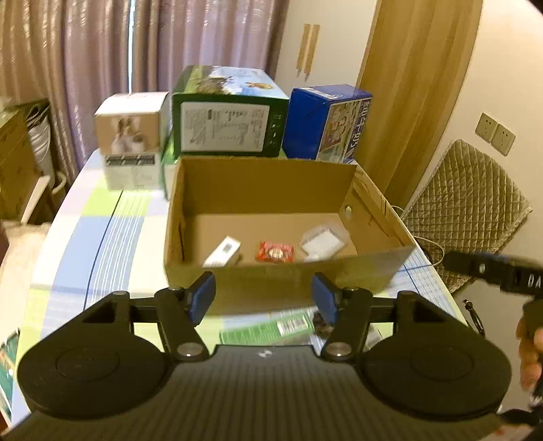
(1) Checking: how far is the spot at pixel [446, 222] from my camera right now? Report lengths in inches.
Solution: Approx. 31.1in
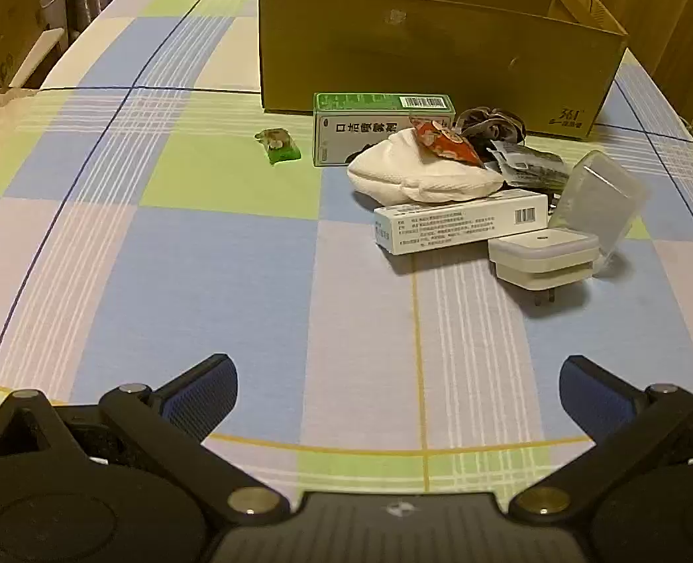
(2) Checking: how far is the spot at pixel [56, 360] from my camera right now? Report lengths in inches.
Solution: Approx. 11.3in
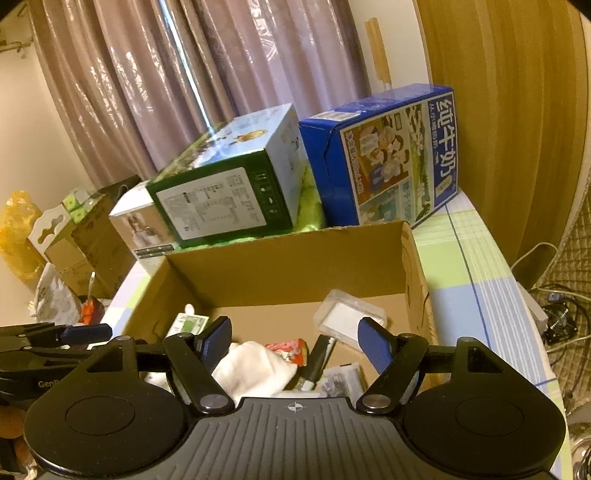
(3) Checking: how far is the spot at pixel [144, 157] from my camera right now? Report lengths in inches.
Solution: Approx. 53.2in
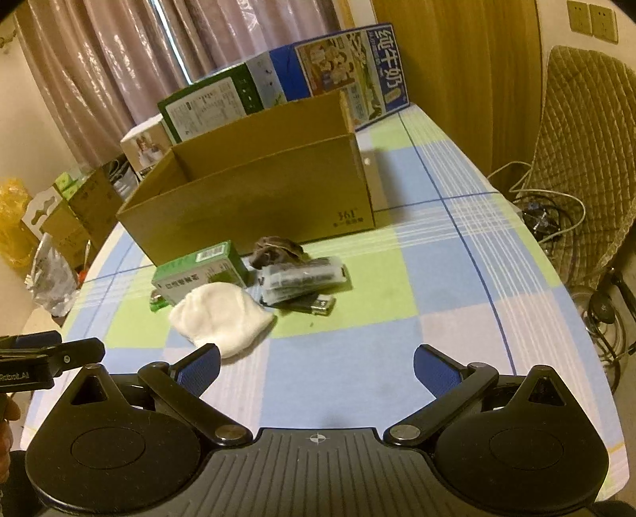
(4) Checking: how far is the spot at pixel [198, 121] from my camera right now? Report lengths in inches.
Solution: Approx. 19.4in
